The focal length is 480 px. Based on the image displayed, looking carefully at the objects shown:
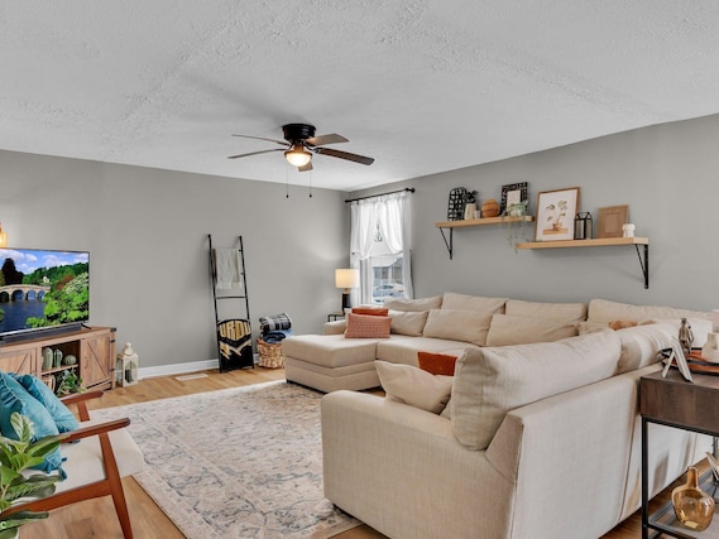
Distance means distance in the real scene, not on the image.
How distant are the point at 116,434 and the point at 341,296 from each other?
4934mm

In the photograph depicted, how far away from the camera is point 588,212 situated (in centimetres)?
455

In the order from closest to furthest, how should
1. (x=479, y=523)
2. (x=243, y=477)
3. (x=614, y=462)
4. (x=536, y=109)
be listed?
(x=479, y=523), (x=614, y=462), (x=243, y=477), (x=536, y=109)

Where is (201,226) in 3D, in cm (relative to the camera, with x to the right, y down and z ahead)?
(-200, -54, 603)

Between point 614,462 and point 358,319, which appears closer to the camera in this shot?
point 614,462

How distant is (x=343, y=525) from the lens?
237 centimetres

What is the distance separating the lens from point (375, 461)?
85.7 inches

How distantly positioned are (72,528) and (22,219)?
363 cm

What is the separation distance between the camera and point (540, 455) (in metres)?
1.74

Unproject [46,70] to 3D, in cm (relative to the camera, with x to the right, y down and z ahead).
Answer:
(-187, -119, 283)

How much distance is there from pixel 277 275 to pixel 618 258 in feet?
13.7

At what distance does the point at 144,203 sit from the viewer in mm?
5604

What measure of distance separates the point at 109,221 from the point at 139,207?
37 centimetres

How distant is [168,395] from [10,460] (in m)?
4.32

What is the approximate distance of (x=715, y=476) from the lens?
2.44m

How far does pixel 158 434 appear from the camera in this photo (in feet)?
12.1

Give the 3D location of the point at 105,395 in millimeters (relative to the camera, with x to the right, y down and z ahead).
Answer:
(-2582, 1284, 4826)

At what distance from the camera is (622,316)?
4.02 metres

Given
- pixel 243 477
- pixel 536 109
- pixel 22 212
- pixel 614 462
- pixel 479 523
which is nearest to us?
pixel 479 523

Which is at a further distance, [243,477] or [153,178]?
[153,178]

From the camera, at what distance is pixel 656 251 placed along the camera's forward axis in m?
4.12

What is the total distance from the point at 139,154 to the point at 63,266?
1.37 m
